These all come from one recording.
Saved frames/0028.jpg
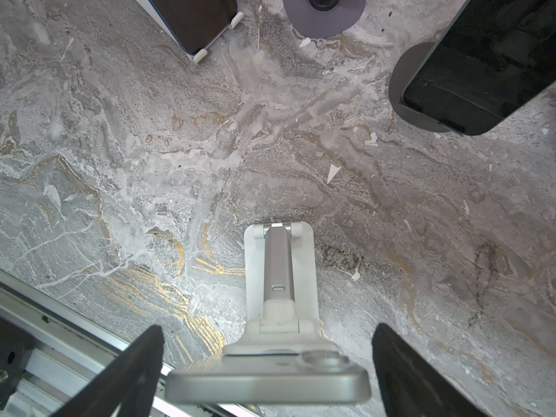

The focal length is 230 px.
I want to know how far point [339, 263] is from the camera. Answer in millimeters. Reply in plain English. Approximately 224 mm.
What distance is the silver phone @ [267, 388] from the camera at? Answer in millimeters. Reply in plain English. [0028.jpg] That's 74 mm.
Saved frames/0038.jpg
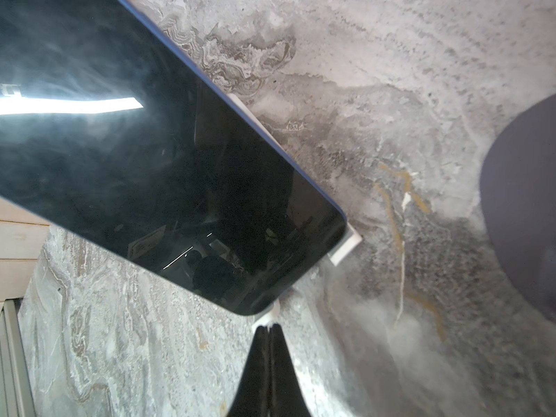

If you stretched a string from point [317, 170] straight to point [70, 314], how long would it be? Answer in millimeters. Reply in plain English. 315 mm or so.
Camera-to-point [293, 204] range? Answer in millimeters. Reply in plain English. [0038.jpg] 91 mm from the camera.
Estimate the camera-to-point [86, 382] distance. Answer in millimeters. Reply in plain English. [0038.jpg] About 213 mm.
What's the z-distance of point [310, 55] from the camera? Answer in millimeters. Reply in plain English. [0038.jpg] Estimated at 144 mm.
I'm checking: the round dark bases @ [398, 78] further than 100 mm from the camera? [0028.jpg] Yes
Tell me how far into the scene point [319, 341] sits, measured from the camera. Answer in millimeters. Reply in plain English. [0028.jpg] The camera is 132 mm from point [319, 341].
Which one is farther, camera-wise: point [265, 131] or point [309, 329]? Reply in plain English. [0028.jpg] Point [265, 131].
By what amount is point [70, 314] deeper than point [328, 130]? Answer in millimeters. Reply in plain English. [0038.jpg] That's about 124 mm.
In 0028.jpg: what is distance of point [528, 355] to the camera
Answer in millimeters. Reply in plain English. Maybe 213 mm.
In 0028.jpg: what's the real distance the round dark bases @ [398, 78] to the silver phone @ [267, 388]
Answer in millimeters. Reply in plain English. Best guess: 267 mm.
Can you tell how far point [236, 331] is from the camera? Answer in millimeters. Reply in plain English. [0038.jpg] Roughly 139 mm.
